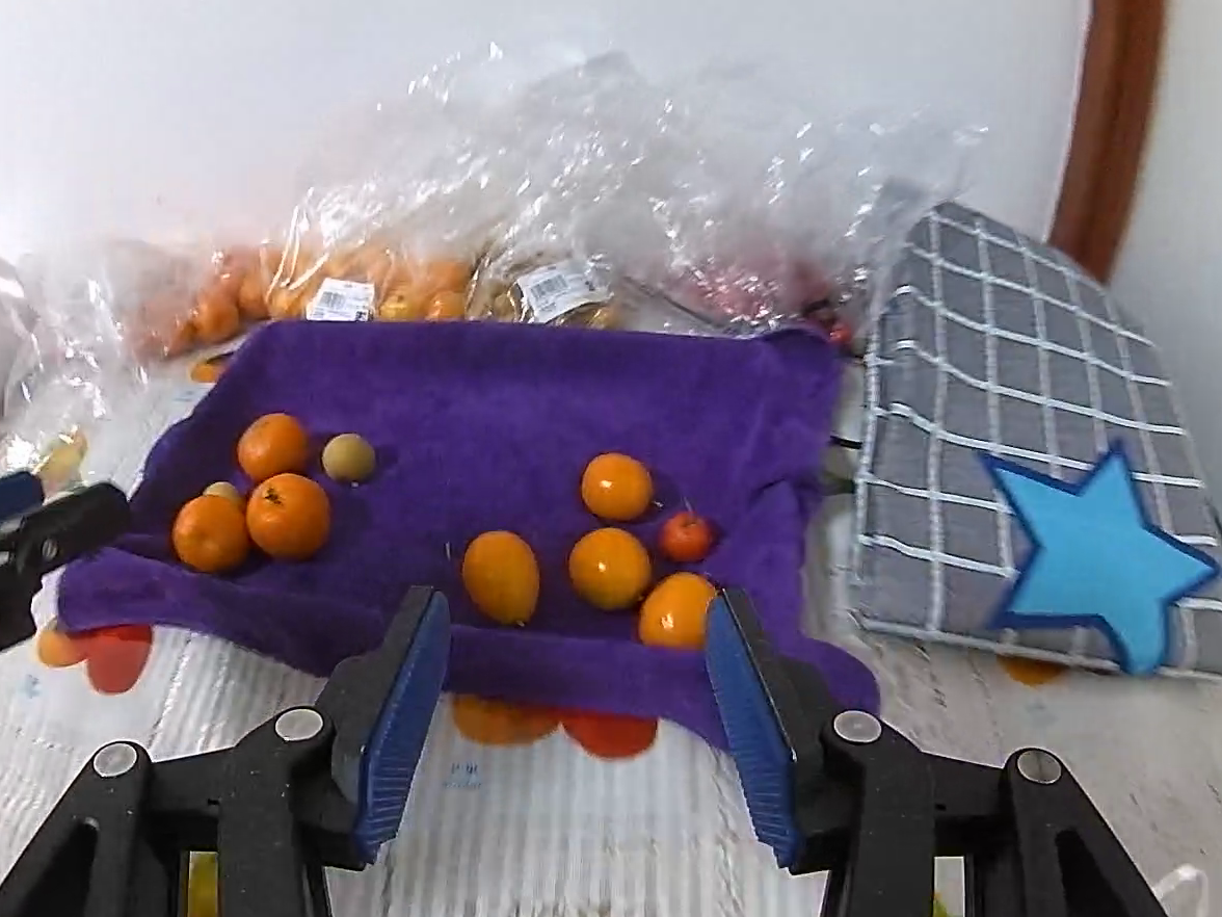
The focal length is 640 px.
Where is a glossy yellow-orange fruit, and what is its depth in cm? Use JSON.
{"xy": [607, 559], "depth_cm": 26.0}
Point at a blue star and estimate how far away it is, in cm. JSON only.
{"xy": [1104, 565], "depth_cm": 23.8}
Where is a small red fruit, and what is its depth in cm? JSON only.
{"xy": [688, 536], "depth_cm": 28.0}
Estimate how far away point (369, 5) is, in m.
0.398
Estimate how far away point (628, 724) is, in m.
0.237
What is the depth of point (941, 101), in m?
0.429
